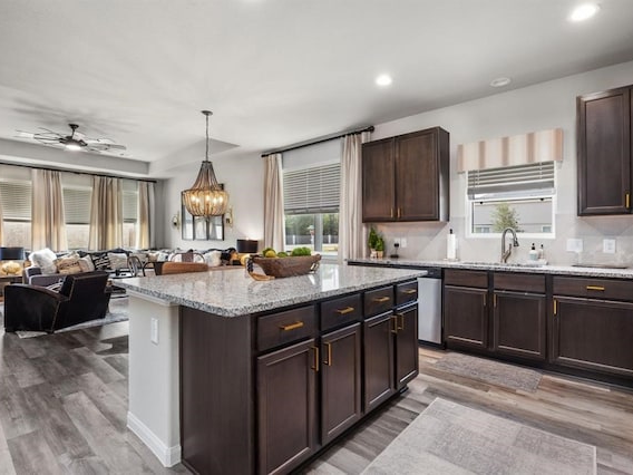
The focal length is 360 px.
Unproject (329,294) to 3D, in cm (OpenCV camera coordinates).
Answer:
(7, 31, 190)

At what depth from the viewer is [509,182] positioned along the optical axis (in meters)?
3.84

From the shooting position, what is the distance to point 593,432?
219 cm

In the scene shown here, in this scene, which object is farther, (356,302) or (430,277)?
(430,277)

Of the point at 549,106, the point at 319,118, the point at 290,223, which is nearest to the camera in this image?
the point at 549,106

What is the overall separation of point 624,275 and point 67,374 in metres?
4.70

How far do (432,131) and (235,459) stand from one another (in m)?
3.65

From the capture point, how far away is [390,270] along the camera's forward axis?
284 cm

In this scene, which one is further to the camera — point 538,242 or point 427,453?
point 538,242

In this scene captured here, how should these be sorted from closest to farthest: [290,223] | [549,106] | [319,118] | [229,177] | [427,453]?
[427,453] < [549,106] < [319,118] < [290,223] < [229,177]

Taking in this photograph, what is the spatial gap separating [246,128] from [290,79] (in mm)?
1765

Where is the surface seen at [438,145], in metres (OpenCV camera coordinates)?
(1.38, -1.04, 3.98)

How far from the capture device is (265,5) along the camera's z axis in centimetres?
244

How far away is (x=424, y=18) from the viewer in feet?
8.36

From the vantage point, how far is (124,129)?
5.74 metres

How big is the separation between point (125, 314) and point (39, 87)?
10.4 feet

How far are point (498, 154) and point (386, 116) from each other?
1.49 meters

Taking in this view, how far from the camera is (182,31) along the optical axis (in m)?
2.76

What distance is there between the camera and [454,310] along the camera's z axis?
362 centimetres

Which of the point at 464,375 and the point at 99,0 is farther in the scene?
the point at 464,375

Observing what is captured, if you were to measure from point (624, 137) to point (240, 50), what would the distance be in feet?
10.8

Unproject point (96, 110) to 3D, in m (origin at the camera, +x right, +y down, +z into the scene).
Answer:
(-2.87, -1.65, 4.77)

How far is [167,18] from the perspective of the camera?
8.50 feet
